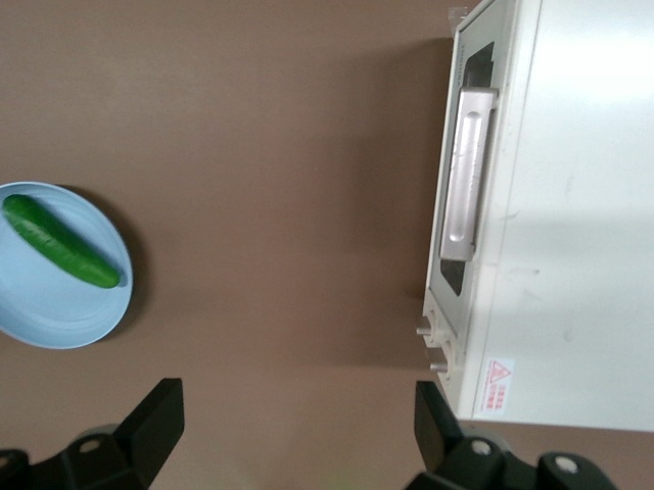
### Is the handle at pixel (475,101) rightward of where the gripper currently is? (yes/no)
Yes

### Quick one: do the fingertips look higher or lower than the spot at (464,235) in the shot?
Lower.

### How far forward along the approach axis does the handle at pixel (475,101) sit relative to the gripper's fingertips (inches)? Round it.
Approx. 6 in.

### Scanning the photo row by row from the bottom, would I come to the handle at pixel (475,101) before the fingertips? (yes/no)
No.

